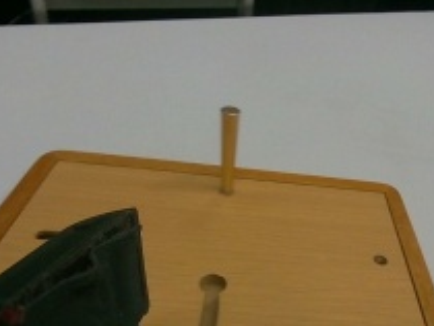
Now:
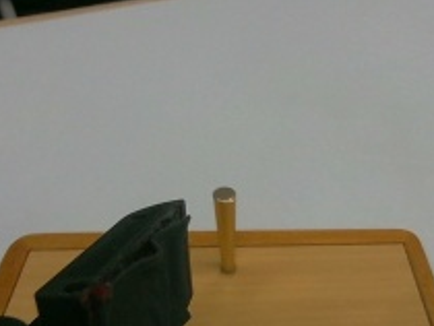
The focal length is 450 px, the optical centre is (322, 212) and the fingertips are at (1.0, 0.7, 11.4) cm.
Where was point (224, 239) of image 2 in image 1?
[225, 170]
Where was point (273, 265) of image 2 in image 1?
[267, 193]
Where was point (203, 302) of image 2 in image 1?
[201, 210]
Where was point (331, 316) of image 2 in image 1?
[314, 232]
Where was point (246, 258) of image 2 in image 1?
[244, 187]
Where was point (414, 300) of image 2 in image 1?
[389, 231]
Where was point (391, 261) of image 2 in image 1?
[372, 203]
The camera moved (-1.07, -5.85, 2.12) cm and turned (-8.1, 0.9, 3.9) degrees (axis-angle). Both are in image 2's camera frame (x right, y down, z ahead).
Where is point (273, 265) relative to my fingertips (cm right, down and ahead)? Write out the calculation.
Same point in image 1: (267, 193)
Lens distortion: small
With the camera's turn undone = (267, 193) rotated by (8.1, -0.9, -3.9) degrees = (256, 133)
Shift in y = 133 − 265 = -132 px
Pixels from centre = 133 − 212 = -79 px
Depth = (focal length × move down − pixels from centre × move ahead) ÷ shift = (450 × (-5.85) − (-79) × 2.12) ÷ (-132) = (-2632.5 − (-167.48)) ÷ (-132) = -2465.02 ÷ (-132) = 18.7 cm
Right of the camera = (x − centre x) × depth ÷ focal length = (273 − 322) × 18.7 ÷ 450 = -2.0 cm
Down from the camera = (y − centre y) × depth ÷ focal length = (265 − 212) × 18.7 ÷ 450 = 2.2 cm
From the fingertips = (right, down, depth) − fingertips = (-2.0, 2.2, 18.7) − (1.0, 0.7, 11.4) = (-3.0, 1.5, 7.3) cm
Between the fingers? no
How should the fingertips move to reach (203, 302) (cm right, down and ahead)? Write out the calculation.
Same point in image 1: (201, 210)
Lens distortion: small
With the camera's turn undone = (201, 210) rotated by (8.1, -0.9, -3.9) degrees = (190, 154)
Shift in y = 154 − 302 = -148 px
Pixels from centre = 154 − 212 = -58 px
Depth = (focal length × move down − pixels from centre × move ahead) ÷ shift = (450 × (-5.85) − (-58) × 2.12) ÷ (-148) = (-2632.5 − (-122.96)) ÷ (-148) = -2509.54 ÷ (-148) = 17.0 cm
Right of the camera = (x − centre x) × depth ÷ focal length = (203 − 322) × 17.0 ÷ 450 = -4.5 cm
Down from the camera = (y − centre y) × depth ÷ focal length = (302 − 212) × 17.0 ÷ 450 = 3.4 cm
From the fingertips = (right, down, depth) − fingertips = (-4.5, 3.4, 17.0) − (1.0, 0.7, 11.4) = (-5.5, 2.7, 5.6) cm
Between the fingers? no
